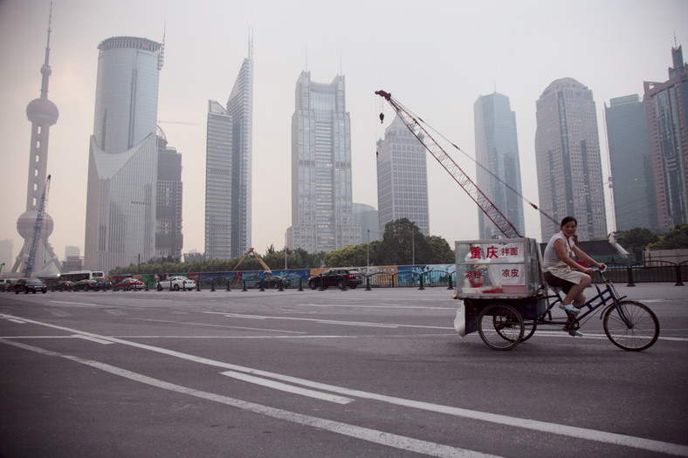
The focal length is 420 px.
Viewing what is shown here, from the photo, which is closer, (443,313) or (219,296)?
(443,313)

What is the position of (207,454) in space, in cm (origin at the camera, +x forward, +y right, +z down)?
(275, -91, 150)

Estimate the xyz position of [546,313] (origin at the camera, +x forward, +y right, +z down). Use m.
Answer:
(6.15, 2.99, 1.25)

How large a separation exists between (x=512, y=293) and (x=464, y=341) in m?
1.28

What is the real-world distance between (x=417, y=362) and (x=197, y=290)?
34.7 m

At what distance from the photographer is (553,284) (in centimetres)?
603

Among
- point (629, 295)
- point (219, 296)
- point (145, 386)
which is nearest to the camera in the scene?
point (145, 386)

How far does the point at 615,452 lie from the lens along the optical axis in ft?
8.61

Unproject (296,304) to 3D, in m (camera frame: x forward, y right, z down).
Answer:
(16.50, -1.89, 2.98)

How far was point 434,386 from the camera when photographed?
425 cm

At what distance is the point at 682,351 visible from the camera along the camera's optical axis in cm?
537

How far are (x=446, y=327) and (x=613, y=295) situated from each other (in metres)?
3.35

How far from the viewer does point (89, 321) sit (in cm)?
1148

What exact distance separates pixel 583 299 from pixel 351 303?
10878 millimetres

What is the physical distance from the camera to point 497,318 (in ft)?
20.6

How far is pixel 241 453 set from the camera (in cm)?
276

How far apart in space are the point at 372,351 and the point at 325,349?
0.74 metres

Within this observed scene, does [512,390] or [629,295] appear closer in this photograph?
[512,390]

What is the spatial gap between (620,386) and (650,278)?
24310 mm

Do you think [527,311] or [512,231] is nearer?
[527,311]

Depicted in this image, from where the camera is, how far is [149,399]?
400 centimetres

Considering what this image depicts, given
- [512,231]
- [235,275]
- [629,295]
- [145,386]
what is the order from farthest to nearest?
[512,231] > [235,275] > [629,295] > [145,386]

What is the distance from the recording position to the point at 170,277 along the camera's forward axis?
43.7 metres
